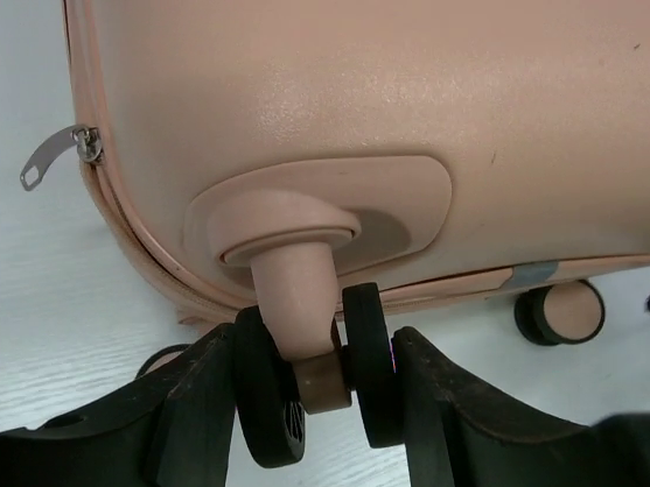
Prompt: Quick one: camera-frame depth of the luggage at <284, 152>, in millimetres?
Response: Roughly 104 millimetres.

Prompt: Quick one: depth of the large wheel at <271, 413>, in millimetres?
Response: Roughly 125 millimetres.

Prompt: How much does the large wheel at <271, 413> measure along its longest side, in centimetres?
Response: About 4.6 centimetres.

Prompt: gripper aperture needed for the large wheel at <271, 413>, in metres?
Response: roughly 0.017 metres

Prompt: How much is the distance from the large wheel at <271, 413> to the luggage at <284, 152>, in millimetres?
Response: Straight line: 69 millimetres.

